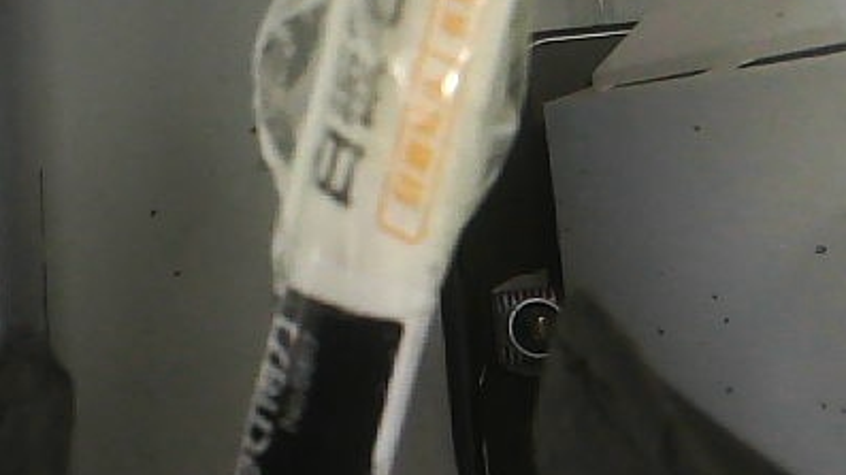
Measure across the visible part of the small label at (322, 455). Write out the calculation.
Actual span ≈ 1.3 cm
Opposite edges: (243, 438), (372, 466)
Span in the image = √((372 − 243)² + (466 − 438)²) = 132 px
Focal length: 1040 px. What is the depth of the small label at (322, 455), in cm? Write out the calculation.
Distance = focal length × actual span / span in the image = 1040 × 1.3 / 132 = 10.2 cm
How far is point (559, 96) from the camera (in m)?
0.936
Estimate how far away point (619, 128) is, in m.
0.759
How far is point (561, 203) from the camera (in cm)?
86.2
